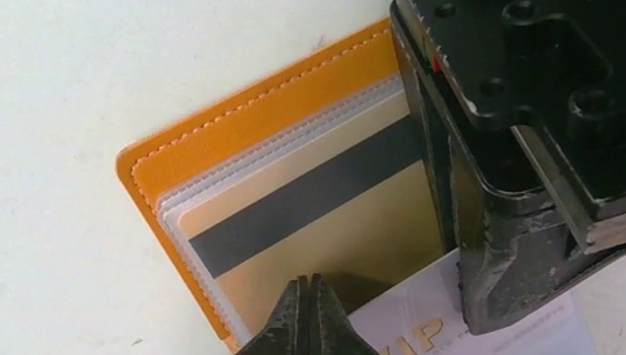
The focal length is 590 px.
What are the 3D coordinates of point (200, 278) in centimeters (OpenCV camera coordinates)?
(-3.0, 2.7, 15.5)

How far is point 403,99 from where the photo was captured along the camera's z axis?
0.15 m

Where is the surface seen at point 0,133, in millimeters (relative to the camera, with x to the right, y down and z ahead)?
(-73, -10, 137)

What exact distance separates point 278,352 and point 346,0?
0.09 metres

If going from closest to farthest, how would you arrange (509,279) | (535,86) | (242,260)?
(535,86)
(509,279)
(242,260)

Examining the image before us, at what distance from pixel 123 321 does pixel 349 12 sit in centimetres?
10.1

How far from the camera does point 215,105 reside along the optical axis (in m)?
0.15

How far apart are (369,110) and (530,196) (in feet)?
0.24

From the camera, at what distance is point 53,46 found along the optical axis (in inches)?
5.32

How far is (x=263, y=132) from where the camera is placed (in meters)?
0.15

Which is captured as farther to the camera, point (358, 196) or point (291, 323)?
point (358, 196)

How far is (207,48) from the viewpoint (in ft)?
0.47

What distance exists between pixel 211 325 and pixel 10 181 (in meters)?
0.06

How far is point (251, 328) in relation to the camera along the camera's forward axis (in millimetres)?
162

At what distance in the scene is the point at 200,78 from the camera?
145 millimetres

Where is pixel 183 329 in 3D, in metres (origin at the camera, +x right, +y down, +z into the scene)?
(-0.037, 0.043, 0.163)

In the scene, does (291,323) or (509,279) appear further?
(509,279)

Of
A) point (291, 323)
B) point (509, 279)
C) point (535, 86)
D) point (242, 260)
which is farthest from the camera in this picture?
point (242, 260)

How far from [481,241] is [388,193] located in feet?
0.20

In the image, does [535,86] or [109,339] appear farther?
[109,339]

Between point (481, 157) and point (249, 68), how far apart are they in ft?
0.25

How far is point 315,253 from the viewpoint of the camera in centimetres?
15.9

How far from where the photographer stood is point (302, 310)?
0.381ft
